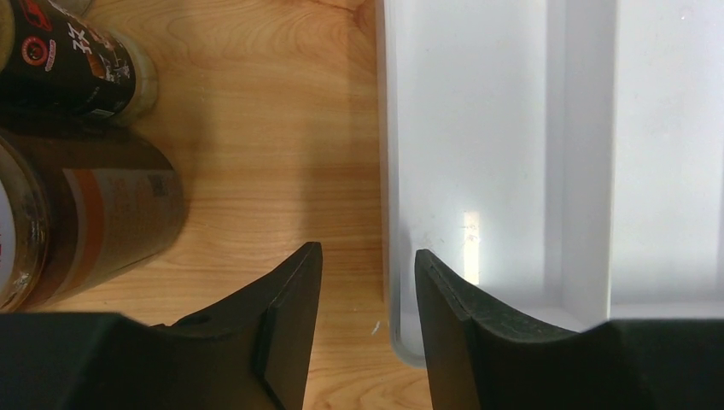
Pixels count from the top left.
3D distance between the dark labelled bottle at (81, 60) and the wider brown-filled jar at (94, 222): 54 mm
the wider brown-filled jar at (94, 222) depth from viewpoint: 106 mm
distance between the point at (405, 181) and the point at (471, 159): 31 mm
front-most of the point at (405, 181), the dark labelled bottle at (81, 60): the dark labelled bottle at (81, 60)
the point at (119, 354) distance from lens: 35 mm
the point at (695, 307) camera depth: 170 mm
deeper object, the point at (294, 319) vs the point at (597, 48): the point at (597, 48)
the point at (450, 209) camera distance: 164 mm
